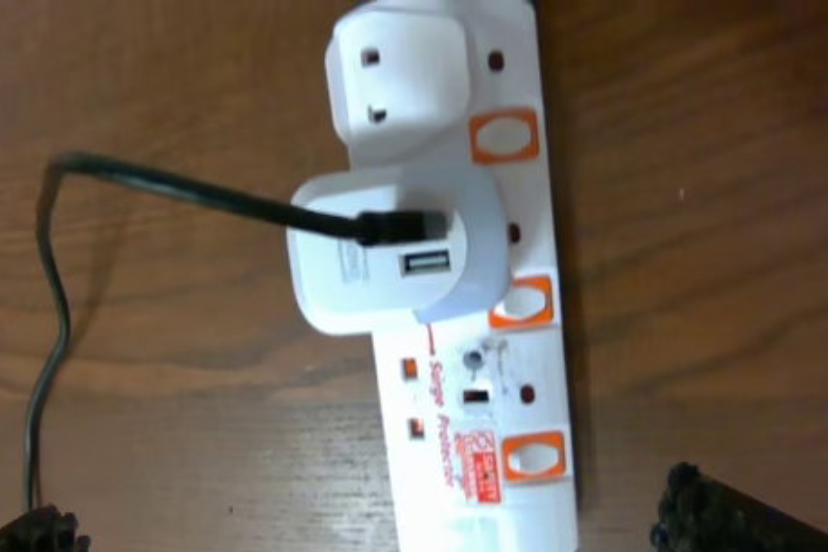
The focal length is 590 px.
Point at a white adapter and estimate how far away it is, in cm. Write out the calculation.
Position in the image: (430, 60)
Edge pixels: (336, 333), (559, 313)
Size in the image = sqrt((559 - 336)**2 + (333 - 313)**2) = 224 px
True size ~ 7.4 cm
Distance = focal length * true size / size in the image = 590 * 7.4 / 224 = 19.5 cm
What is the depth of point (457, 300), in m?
0.167
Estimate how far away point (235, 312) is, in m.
0.257
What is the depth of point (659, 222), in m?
0.196
